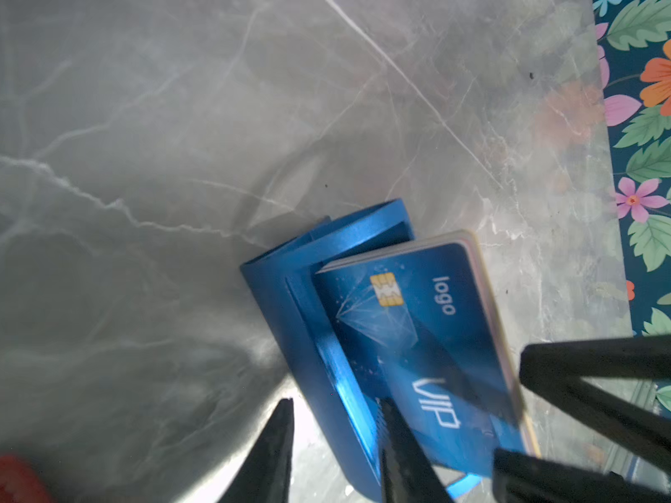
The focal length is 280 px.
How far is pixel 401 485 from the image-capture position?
0.188 feet

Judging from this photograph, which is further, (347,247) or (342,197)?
(342,197)

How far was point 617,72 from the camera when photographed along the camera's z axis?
0.377 m

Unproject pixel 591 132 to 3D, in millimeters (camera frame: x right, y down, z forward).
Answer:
(299, -130, 324)

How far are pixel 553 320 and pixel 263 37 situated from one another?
11.74 inches

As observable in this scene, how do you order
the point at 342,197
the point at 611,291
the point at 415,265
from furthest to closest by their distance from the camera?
1. the point at 611,291
2. the point at 342,197
3. the point at 415,265

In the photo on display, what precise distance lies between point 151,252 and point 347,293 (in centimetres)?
6.4

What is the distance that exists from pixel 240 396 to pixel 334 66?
13.6 centimetres

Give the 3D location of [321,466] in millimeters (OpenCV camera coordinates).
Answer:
(-6, 86, 120)

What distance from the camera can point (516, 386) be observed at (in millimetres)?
80

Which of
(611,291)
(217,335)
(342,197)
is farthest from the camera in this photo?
(611,291)

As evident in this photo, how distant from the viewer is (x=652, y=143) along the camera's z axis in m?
0.373

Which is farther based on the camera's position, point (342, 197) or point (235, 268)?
point (342, 197)

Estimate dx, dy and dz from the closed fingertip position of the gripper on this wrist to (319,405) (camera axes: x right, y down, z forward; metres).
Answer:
(-0.007, 0.005, 0.016)

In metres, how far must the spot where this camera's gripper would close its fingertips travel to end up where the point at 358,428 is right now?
0.013

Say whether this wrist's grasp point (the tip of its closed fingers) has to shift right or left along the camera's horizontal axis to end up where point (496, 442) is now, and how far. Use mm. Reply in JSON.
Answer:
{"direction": "right", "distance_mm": 51}

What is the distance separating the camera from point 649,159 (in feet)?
1.244

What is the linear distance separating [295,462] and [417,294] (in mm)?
86

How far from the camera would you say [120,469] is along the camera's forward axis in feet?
0.277

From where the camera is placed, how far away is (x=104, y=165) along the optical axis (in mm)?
85

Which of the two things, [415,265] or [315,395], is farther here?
[315,395]

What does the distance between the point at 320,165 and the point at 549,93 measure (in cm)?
27.2

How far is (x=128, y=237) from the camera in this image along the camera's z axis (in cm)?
8.7

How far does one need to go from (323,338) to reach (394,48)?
146 millimetres

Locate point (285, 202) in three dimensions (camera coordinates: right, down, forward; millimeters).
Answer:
(-20, -19, 115)

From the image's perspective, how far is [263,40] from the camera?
0.367ft

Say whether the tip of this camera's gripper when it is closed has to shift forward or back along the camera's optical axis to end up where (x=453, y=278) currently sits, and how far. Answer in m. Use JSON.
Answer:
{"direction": "back", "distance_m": 0.019}
